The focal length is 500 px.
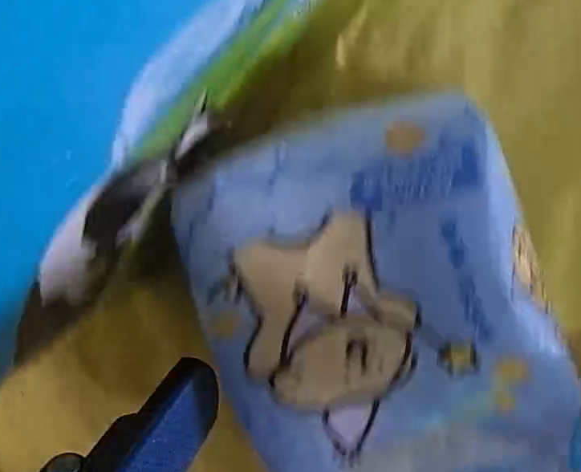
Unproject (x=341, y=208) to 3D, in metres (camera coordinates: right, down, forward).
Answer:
(0.008, -0.005, 0.081)

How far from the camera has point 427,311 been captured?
81 millimetres

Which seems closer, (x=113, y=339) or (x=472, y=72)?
(x=472, y=72)

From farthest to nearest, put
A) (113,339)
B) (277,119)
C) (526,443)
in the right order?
1. (113,339)
2. (277,119)
3. (526,443)

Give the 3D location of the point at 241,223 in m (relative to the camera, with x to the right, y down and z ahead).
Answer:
(-0.009, -0.002, 0.086)

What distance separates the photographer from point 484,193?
7.5 centimetres

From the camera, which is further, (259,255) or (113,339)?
(113,339)

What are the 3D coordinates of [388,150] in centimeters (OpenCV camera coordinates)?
(1.6, -1.4, 7.8)

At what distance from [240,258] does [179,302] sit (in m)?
0.04

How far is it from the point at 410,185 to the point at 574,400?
0.05m

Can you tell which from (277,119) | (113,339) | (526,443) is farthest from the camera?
(113,339)

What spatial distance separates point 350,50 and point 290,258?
0.155 feet

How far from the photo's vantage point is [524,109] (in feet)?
0.31

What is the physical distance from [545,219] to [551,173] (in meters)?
0.01

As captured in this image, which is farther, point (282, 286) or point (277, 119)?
point (277, 119)

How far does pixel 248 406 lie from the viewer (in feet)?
0.31

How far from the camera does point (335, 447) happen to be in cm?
9.1

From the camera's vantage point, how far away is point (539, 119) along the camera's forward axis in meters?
0.09

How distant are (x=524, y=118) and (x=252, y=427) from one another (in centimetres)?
8.6

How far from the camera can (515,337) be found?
0.08 meters

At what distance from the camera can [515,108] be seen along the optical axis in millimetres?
94

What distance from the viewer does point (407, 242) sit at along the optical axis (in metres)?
0.08

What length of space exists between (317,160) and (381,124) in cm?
1.2
